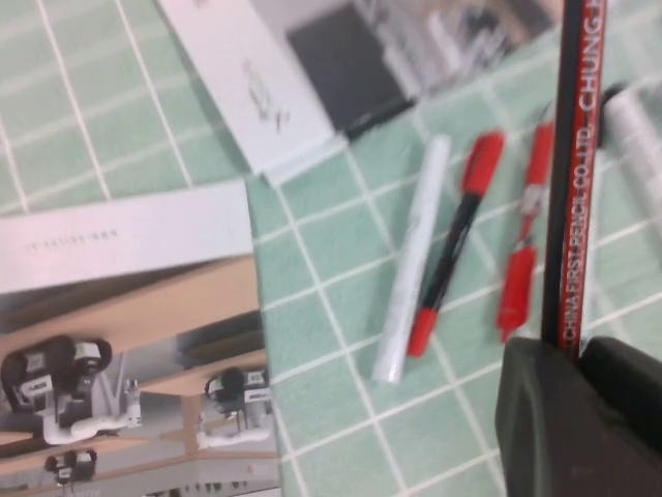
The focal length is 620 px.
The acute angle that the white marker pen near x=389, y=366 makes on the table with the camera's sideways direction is 76°.
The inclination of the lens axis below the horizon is 72°.
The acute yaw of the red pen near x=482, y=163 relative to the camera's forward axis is 28°.
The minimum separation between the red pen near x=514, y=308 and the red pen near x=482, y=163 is 0.016m.
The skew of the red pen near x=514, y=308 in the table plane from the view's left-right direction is 76°.
